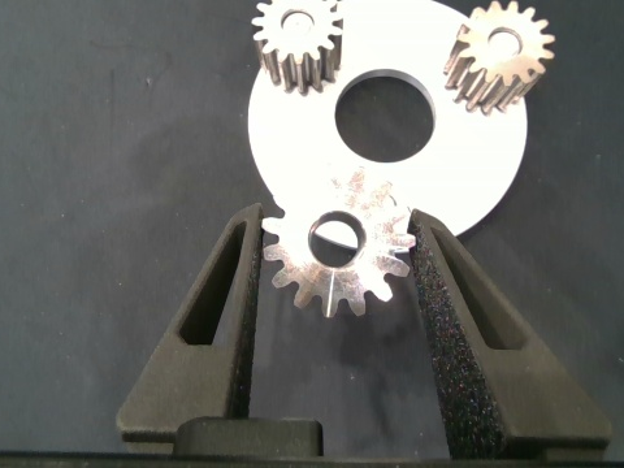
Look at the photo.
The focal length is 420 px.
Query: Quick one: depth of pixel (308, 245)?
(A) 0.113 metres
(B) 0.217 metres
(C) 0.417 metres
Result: A
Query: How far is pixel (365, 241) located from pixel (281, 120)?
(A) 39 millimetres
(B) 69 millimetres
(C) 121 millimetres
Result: C
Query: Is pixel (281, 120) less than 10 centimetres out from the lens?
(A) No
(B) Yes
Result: A
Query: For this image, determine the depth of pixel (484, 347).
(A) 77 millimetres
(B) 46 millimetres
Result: A
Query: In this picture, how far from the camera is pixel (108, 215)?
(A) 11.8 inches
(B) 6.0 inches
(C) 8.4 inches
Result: C
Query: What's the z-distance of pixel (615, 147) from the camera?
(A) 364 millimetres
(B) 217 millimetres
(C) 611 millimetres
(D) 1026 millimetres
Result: B
